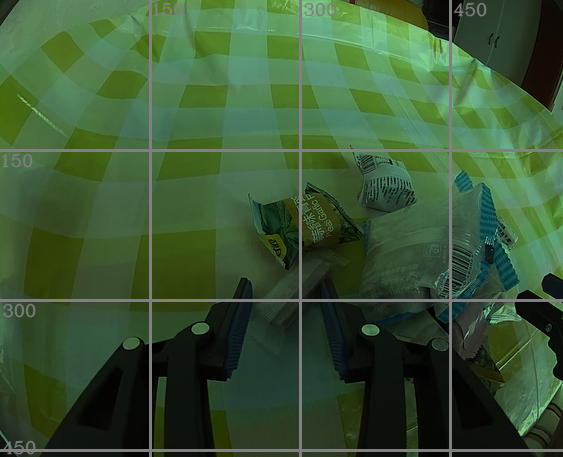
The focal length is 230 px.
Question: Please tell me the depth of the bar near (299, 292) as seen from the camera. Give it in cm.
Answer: The camera is 12.3 cm from the bar near (299, 292).

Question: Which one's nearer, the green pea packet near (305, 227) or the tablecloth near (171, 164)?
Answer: I'd say the green pea packet.

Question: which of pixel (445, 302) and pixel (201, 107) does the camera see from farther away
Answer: pixel (201, 107)

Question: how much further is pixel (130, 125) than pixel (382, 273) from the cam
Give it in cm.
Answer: 9.2 cm, approximately.

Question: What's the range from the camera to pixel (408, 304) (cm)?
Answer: 8.7 cm.

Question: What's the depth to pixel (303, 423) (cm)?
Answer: Close to 8.7 cm.

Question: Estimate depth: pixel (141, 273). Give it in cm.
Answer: It's about 12.9 cm away.

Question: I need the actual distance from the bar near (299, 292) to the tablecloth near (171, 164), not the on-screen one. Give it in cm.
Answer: The distance is about 15.5 cm.

